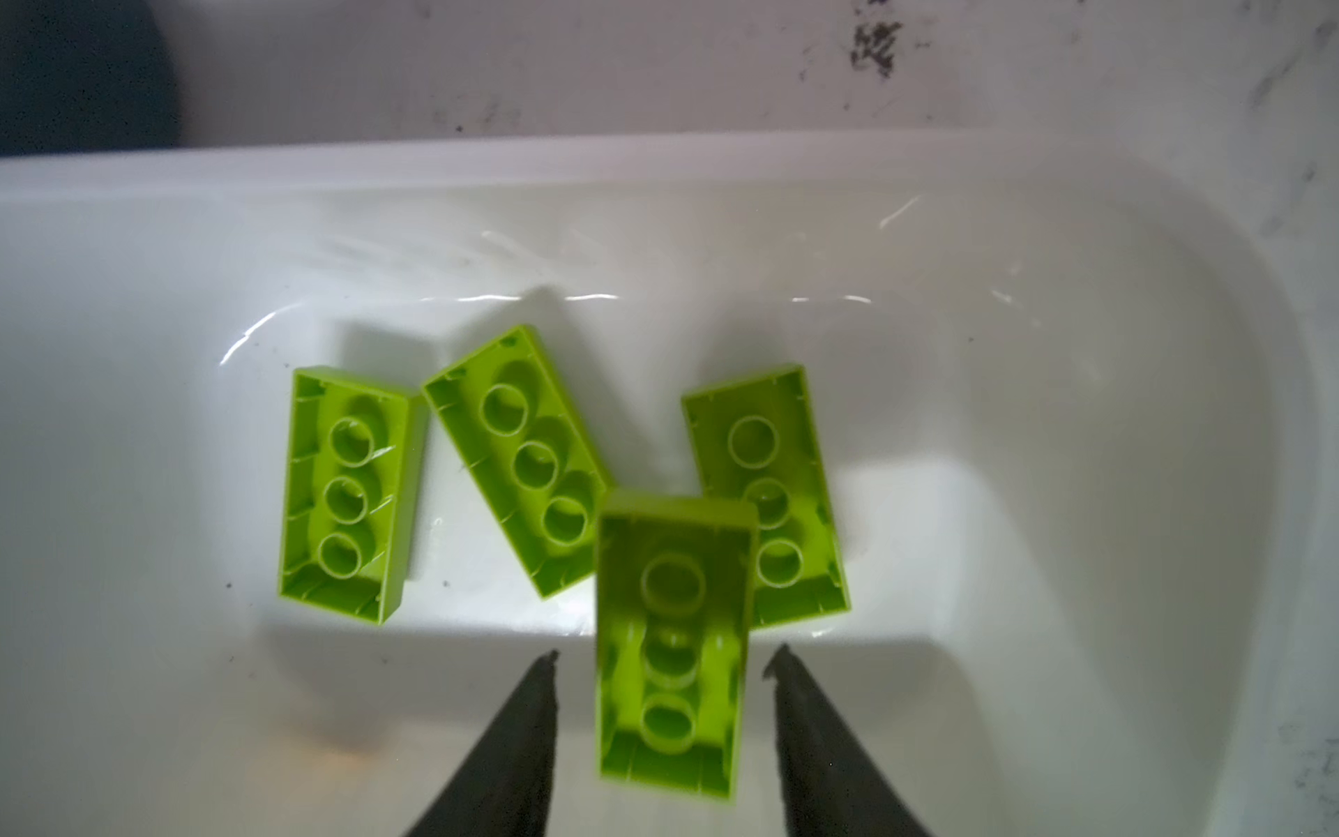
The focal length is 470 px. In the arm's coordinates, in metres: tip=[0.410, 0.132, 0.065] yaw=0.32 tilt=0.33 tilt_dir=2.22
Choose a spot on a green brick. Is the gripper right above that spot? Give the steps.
Green brick: at (750, 420)
Where the gripper would land: (662, 678)
Gap right in the picture: about 0.020 m
Gap up in the picture: about 0.043 m
Picture right, in the arm's axes = (cos(yaw), sin(yaw)) = (cos(0.32), sin(0.32)) = (0.949, 0.315)
Picture up, in the arm's axes = (-sin(yaw), cos(yaw)) = (-0.315, 0.949)
Move = gap right * picture right + gap up * picture up = 0.020 * (0.949, 0.315) + 0.043 * (-0.315, 0.949) = (0.005, 0.047) m
New position = tip + move = (0.410, 0.132) + (0.005, 0.047) = (0.415, 0.179) m
Length of the move = sqrt(0.005^2 + 0.047^2) = 0.047 m
Lined up (within 0.02 m)? 0.047 >= 0.02, so no
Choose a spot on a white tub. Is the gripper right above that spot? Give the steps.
White tub: at (188, 707)
Where the gripper would land: (662, 678)
Gap right in the picture: about -0.138 m
Gap up in the picture: about -0.034 m
Picture right, in the arm's axes = (cos(yaw), sin(yaw)) = (cos(0.32), sin(0.32)) = (0.949, 0.315)
Picture up, in the arm's axes = (-sin(yaw), cos(yaw)) = (-0.315, 0.949)
Move = gap right * picture right + gap up * picture up = -0.138 * (0.949, 0.315) + (-0.034) * (-0.315, 0.949) = (-0.120, -0.076) m
New position = tip + move = (0.410, 0.132) + (-0.120, -0.076) = (0.290, 0.056) m
Length of the move = sqrt((-0.120)^2 + (-0.076)^2) = 0.142 m
Lined up (within 0.02 m)? 0.142 >= 0.02, so no
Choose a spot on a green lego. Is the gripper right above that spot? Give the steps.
Green lego: at (360, 423)
Where the gripper would land: (662, 678)
Gap right in the picture: about -0.083 m
Gap up in the picture: about 0.042 m
Picture right, in the arm's axes = (cos(yaw), sin(yaw)) = (cos(0.32), sin(0.32)) = (0.949, 0.315)
Picture up, in the arm's axes = (-sin(yaw), cos(yaw)) = (-0.315, 0.949)
Move = gap right * picture right + gap up * picture up = -0.083 * (0.949, 0.315) + 0.042 * (-0.315, 0.949) = (-0.092, 0.014) m
New position = tip + move = (0.410, 0.132) + (-0.092, 0.014) = (0.318, 0.146) m
Length of the move = sqrt((-0.092)^2 + 0.014^2) = 0.093 m
Lined up (within 0.02 m)? 0.093 >= 0.02, so no
